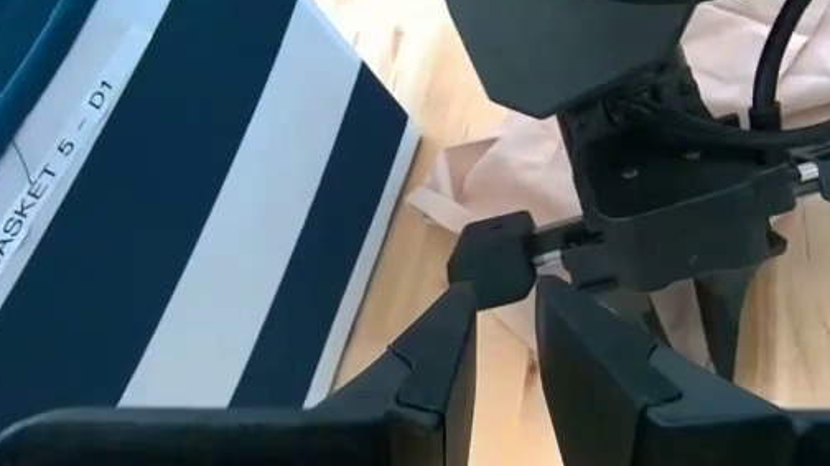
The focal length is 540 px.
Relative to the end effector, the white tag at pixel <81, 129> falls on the left.
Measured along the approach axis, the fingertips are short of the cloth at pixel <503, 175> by 265 mm.
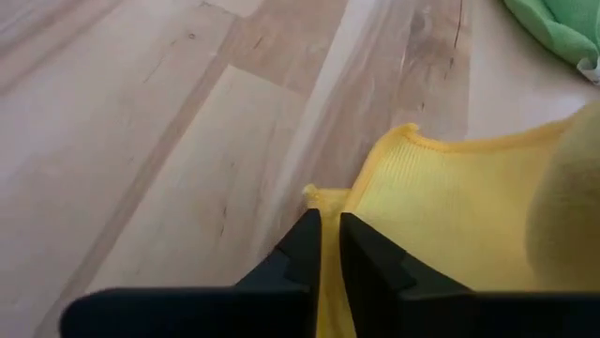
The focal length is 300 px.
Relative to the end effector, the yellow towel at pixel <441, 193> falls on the right.
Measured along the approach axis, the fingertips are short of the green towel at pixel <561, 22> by 155 mm.
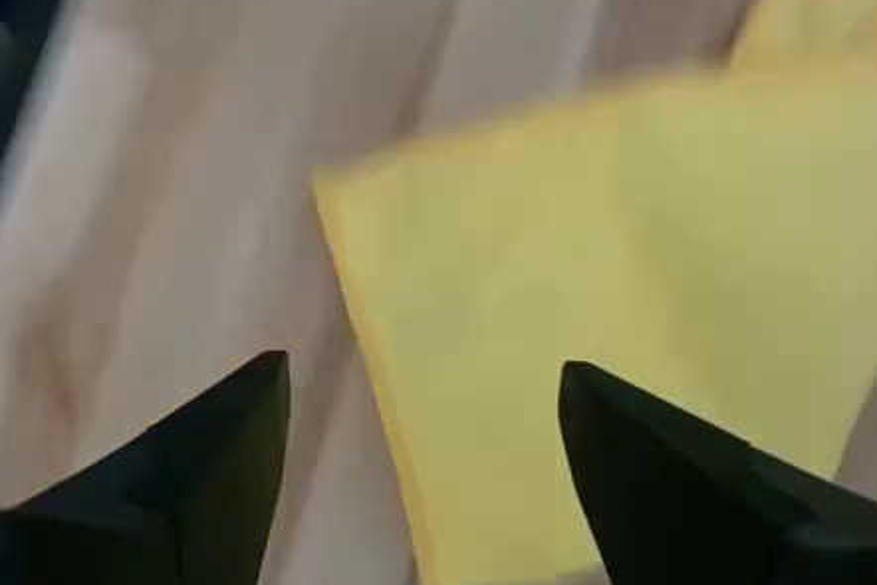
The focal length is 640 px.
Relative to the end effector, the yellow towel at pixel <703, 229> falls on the right.
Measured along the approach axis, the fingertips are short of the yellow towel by 108 mm.
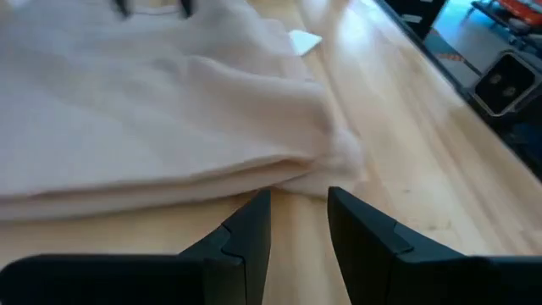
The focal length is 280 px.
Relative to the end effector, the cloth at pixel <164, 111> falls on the left.
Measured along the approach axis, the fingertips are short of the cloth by 61 mm.
